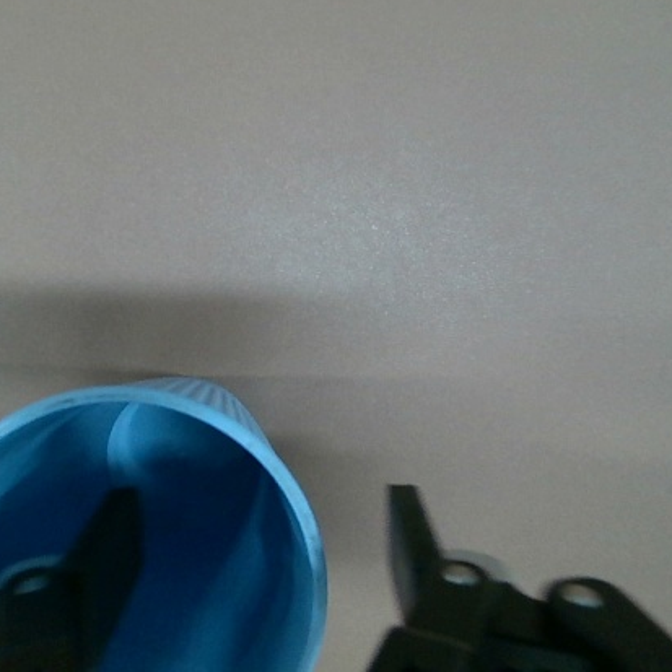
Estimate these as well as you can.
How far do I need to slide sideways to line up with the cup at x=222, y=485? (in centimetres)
Roughly 1.7 centimetres left for the cup at x=222, y=485.
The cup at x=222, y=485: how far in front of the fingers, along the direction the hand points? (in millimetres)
51 millimetres in the pointing direction.
